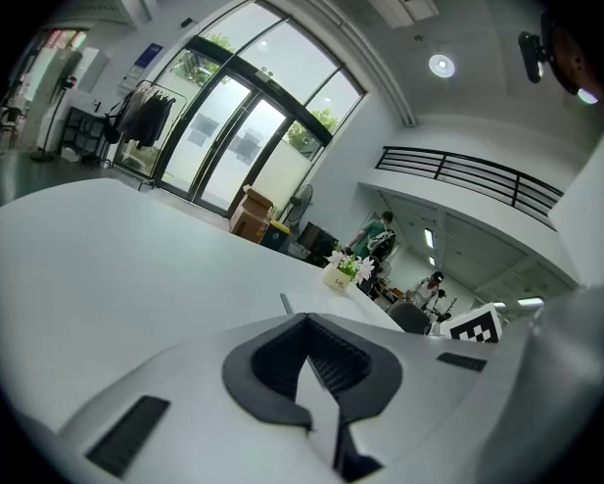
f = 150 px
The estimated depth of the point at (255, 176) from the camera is 2.66 meters.
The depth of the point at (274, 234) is 2.41 meters.
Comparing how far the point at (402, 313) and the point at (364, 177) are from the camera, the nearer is the point at (402, 313).
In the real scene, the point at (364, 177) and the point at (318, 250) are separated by 2.18 meters, point to point.
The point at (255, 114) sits 2.16 meters from the camera.
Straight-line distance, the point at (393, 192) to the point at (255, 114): 3.13 meters.
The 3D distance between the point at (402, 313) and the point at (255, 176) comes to 3.08 meters.
